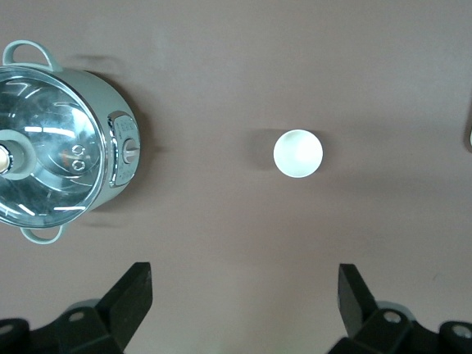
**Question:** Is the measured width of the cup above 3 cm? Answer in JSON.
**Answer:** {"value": true}

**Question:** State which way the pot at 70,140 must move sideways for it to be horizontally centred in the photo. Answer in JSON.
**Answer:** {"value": "right"}

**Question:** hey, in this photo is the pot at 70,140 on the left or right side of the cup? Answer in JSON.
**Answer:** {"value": "left"}

